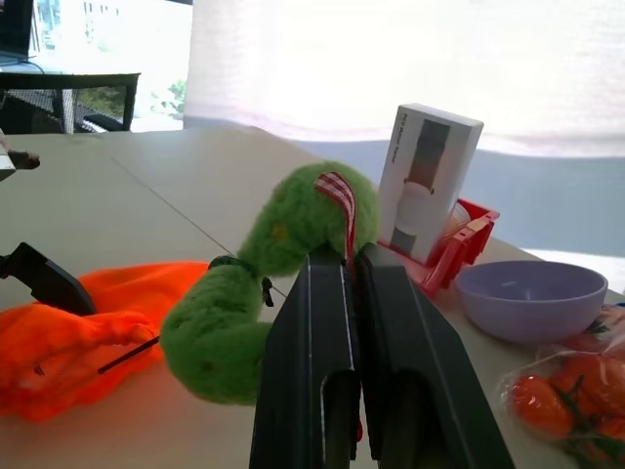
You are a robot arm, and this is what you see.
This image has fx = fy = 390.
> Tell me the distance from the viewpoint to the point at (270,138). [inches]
34 in from the camera.
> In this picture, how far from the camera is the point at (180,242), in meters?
Close to 0.44 m.
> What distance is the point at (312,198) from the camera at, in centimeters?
The depth is 10 cm.
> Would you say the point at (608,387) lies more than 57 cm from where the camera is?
No
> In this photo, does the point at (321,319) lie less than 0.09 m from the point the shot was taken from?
Yes
